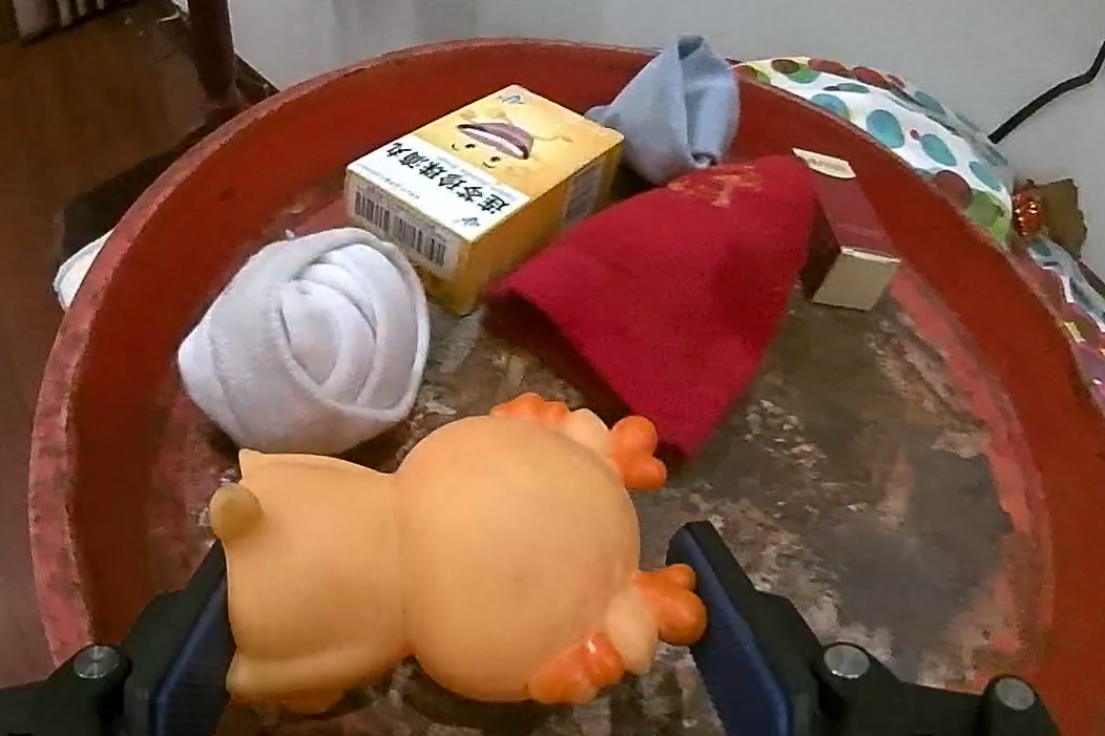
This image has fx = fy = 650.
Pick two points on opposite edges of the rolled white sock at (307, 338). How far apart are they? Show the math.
Physical size ≈ 4.9 cm
Edge pixels: (240, 271), (395, 426)
Size in the image = √((395 − 240)² + (426 − 271)²) = 219 px
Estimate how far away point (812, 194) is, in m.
0.171
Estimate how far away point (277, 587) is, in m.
0.088
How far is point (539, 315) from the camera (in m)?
0.193
